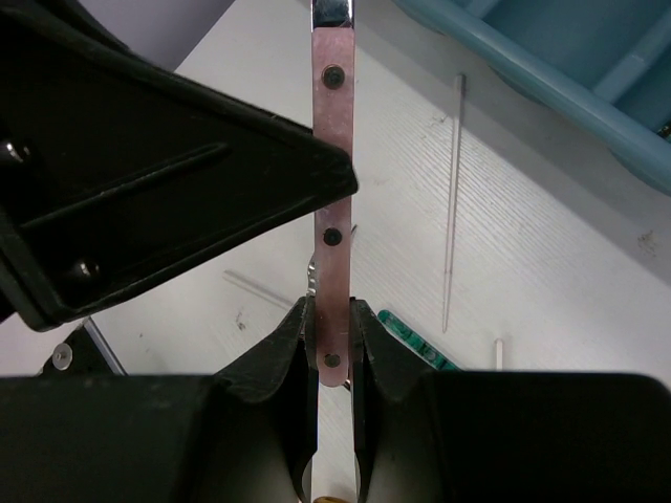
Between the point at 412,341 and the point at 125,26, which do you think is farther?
the point at 125,26

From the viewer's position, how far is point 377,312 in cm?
37.2

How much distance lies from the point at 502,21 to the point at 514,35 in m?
0.016

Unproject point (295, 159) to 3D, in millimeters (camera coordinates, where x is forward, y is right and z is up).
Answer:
(107, -10, 23)

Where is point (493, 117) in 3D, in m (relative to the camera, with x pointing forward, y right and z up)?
(0.367, 0.144, 0.118)

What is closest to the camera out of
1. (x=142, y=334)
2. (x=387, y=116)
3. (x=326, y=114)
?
(x=326, y=114)

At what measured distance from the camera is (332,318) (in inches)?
5.44

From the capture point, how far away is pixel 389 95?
0.401 meters

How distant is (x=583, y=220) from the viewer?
0.332m

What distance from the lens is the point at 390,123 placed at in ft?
1.299

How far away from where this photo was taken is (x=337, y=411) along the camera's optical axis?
369 mm

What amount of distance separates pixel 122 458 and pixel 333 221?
101 mm

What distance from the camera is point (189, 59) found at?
48.6 cm

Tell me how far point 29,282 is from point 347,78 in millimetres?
92

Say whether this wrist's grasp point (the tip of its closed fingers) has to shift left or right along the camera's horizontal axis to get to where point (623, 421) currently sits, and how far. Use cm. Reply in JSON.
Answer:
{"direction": "right", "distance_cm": 2.2}

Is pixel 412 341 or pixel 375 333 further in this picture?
pixel 412 341

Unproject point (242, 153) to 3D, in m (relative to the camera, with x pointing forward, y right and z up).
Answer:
(0.104, -0.022, 0.024)

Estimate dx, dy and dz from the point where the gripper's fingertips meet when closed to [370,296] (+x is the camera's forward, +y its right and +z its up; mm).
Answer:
(227, 35, -21)

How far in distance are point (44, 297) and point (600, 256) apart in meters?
0.362

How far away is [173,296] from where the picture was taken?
442 millimetres

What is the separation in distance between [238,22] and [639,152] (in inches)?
16.60

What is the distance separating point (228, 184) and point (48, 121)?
0.138 feet

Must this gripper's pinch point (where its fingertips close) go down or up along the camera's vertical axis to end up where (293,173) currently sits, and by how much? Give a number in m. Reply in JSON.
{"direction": "up", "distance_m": 0.041}

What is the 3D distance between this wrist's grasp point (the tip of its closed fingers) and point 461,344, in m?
0.233

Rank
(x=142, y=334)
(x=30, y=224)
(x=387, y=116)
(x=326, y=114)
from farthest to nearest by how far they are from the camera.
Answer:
(x=142, y=334), (x=387, y=116), (x=326, y=114), (x=30, y=224)

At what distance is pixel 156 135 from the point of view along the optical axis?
99 millimetres

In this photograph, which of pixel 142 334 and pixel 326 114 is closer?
pixel 326 114
